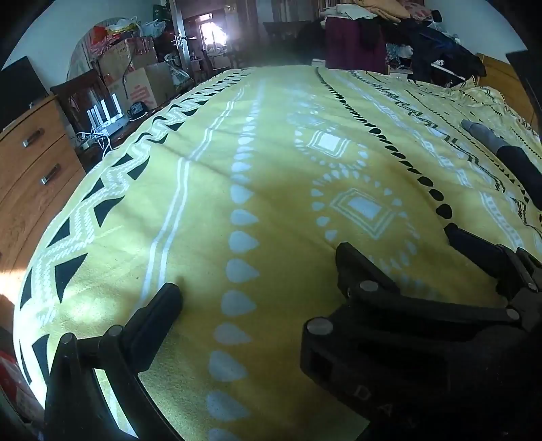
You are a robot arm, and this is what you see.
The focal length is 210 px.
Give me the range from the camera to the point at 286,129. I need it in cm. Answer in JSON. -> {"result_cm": 25.0}
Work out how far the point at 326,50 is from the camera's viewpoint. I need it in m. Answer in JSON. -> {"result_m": 1.151}
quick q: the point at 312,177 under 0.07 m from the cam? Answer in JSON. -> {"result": false}
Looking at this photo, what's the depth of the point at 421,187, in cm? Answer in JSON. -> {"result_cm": 15.6}
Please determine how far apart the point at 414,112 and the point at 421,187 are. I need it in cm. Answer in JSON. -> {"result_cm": 41.6}
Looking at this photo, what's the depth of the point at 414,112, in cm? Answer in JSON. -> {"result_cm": 38.6}
